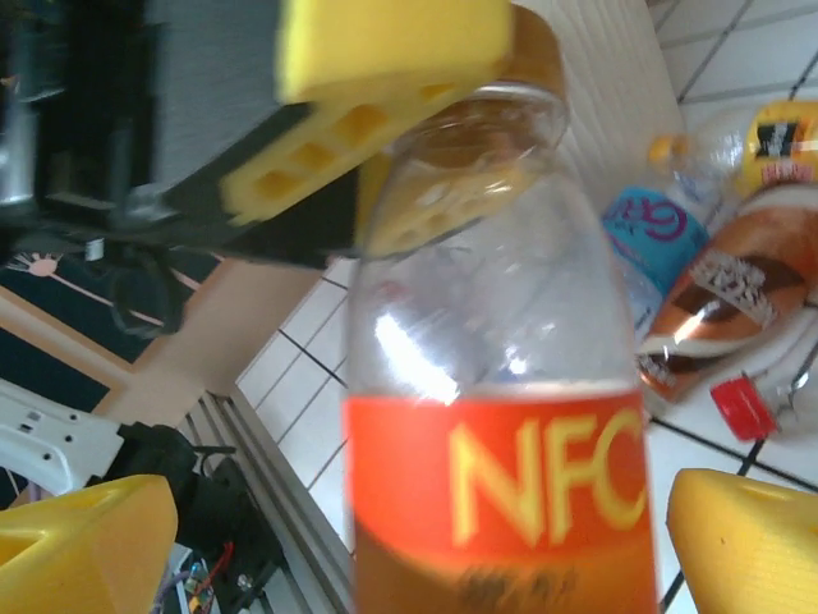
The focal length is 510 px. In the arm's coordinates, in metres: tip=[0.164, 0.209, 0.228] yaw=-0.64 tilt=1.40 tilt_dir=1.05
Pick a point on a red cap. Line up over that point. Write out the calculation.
Red cap: at (745, 412)
Spot straight below the gripper: (419, 498)
Offset right in the image ≈ 0.064 m
Offset up in the image ≈ 0.105 m
Image right, in the arm's axes = (cos(yaw), sin(yaw)) = (cos(-0.64), sin(-0.64)) = (0.802, -0.597)
Image up, in the arm's axes = (-sin(yaw), cos(yaw)) = (0.597, 0.802)
Move = offset right × image right + offset up × image up = 0.064 × (0.802, -0.597) + 0.105 × (0.597, 0.802) = (0.114, 0.046) m
New position = tip + move = (0.164, 0.209) + (0.114, 0.046) = (0.278, 0.255) m
Length of the move = √(0.114² + 0.046²) = 0.123 m
Lined up already (within 0.02 m)? 0.123 ≥ 0.02, so no
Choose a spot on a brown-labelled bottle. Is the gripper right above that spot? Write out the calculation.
Brown-labelled bottle: at (754, 275)
Spot straight below the gripper: (419, 498)
Offset right in the image ≈ 0.104 m
Offset up in the image ≈ 0.166 m
Image right, in the arm's axes = (cos(yaw), sin(yaw)) = (cos(-0.64), sin(-0.64)) = (0.802, -0.597)
Image up, in the arm's axes = (-sin(yaw), cos(yaw)) = (0.597, 0.802)
Move = offset right × image right + offset up × image up = 0.104 × (0.802, -0.597) + 0.166 × (0.597, 0.802) = (0.183, 0.071) m
New position = tip + move = (0.164, 0.209) + (0.183, 0.071) = (0.347, 0.280) m
Length of the move = √(0.183² + 0.071²) = 0.196 m
Lined up (within 0.02 m)? 0.196 ≥ 0.02, so no
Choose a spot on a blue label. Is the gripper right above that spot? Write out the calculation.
Blue label: at (652, 230)
Spot straight below the gripper: (419, 498)
Offset right in the image ≈ 0.076 m
Offset up in the image ≈ 0.223 m
Image right, in the arm's axes = (cos(yaw), sin(yaw)) = (cos(-0.64), sin(-0.64)) = (0.802, -0.597)
Image up, in the arm's axes = (-sin(yaw), cos(yaw)) = (0.597, 0.802)
Move = offset right × image right + offset up × image up = 0.076 × (0.802, -0.597) + 0.223 × (0.597, 0.802) = (0.194, 0.133) m
New position = tip + move = (0.164, 0.209) + (0.194, 0.133) = (0.358, 0.342) m
Length of the move = √(0.194² + 0.133²) = 0.235 m
Lined up (within 0.02 m)? 0.235 ≥ 0.02, so no
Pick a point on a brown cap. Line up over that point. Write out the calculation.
Brown cap: at (534, 63)
Spot straight below the gripper: (419, 498)
Offset right in the image ≈ 0.056 m
Offset up in the image ≈ 0.050 m
Image right, in the arm's axes = (cos(yaw), sin(yaw)) = (cos(-0.64), sin(-0.64)) = (0.802, -0.597)
Image up, in the arm's axes = (-sin(yaw), cos(yaw)) = (0.597, 0.802)
Move = offset right × image right + offset up × image up = 0.056 × (0.802, -0.597) + 0.050 × (0.597, 0.802) = (0.075, 0.007) m
New position = tip + move = (0.164, 0.209) + (0.075, 0.007) = (0.239, 0.216) m
Length of the move = √(0.075² + 0.007²) = 0.075 m
Lined up already (within 0.02 m)? 0.075 ≥ 0.02, so no
